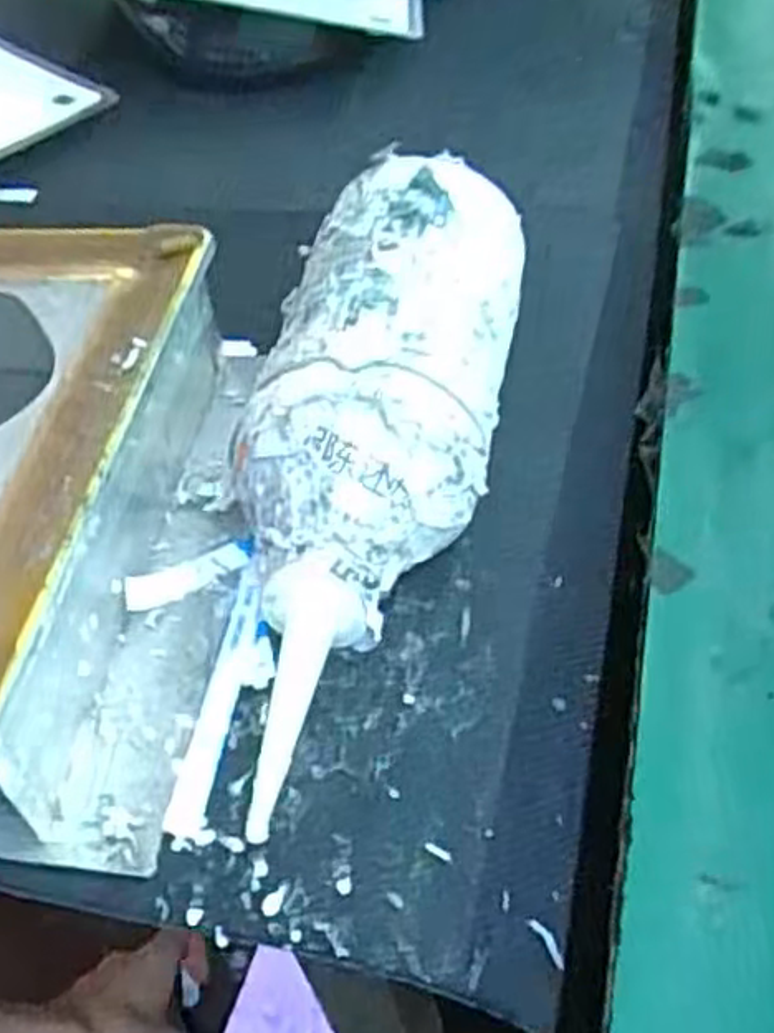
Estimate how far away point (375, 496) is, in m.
0.271
